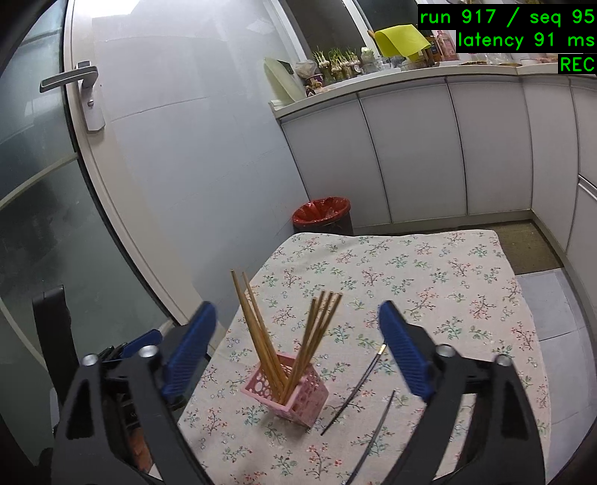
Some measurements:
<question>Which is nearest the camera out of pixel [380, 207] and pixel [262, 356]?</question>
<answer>Pixel [262, 356].</answer>
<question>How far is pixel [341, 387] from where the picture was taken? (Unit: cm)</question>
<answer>30.3 cm.</answer>
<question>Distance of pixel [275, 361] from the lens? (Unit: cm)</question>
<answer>28.4 cm.</answer>
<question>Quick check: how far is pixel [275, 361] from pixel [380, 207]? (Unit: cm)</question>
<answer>96.0 cm.</answer>
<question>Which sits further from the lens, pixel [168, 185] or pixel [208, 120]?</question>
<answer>Pixel [208, 120].</answer>
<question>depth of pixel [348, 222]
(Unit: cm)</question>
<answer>96.8 cm.</answer>
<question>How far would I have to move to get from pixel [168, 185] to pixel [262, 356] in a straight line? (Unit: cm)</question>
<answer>49.8 cm.</answer>
